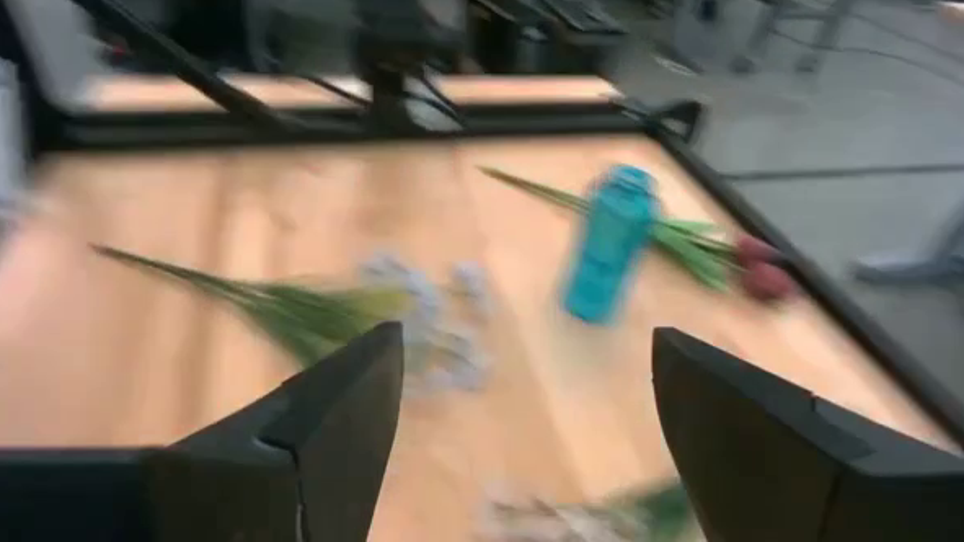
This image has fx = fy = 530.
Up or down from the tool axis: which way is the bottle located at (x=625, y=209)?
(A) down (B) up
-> A
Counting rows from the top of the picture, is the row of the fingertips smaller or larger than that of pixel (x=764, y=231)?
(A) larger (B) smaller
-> A
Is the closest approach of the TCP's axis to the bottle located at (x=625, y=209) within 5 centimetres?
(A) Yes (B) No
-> B
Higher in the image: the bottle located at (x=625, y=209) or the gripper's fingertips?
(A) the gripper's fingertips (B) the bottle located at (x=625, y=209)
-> B
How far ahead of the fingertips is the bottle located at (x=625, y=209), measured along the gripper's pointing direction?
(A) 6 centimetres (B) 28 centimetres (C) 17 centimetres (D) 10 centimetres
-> B
